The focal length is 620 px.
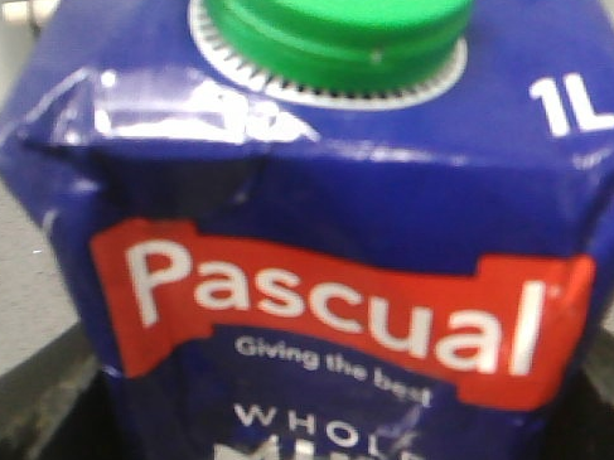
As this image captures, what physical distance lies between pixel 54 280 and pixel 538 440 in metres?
0.400

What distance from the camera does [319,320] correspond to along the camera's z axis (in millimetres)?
65

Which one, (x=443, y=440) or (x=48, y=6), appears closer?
(x=443, y=440)

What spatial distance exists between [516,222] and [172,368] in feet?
0.138

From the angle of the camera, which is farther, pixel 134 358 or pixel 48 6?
pixel 48 6

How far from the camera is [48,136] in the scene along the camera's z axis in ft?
0.174

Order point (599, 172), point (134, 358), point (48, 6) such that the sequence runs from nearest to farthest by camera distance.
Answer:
point (599, 172) → point (134, 358) → point (48, 6)

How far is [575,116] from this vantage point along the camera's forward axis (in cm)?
5.4

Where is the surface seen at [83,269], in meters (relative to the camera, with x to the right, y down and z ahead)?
(-0.022, 0.004, 0.062)

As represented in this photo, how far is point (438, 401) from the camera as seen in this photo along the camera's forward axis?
71 millimetres

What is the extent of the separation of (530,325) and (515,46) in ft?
0.090

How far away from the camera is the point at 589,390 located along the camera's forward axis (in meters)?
0.074

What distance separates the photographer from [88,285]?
0.208ft

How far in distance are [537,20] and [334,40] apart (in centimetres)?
2.4

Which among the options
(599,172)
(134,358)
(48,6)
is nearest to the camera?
(599,172)

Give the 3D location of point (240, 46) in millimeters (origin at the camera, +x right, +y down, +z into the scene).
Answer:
(-6, -17, 55)

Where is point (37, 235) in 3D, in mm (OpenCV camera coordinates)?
(-201, 3, 471)

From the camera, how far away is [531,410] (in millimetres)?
70

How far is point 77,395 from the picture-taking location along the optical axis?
0.077 m

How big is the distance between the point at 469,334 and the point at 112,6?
4.9 centimetres

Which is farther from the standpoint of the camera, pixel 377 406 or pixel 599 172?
pixel 377 406

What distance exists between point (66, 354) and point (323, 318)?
3.8 cm

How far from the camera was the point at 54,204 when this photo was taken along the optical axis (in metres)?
0.056
